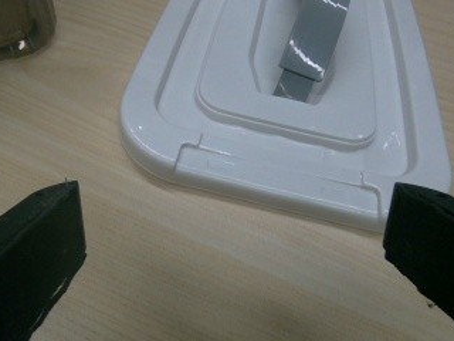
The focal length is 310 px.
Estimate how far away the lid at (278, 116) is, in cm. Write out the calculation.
Physical size: about 17.1 cm
Edge pixels: (121, 116), (439, 116)
Size in pixels = 439 - 121 = 318 px
Depth = focal length * physical size / size in pixels = 310 * 17.1 / 318 = 16.7 cm
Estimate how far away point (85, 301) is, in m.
0.116
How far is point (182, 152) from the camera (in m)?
0.142
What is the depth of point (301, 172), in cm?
14.3
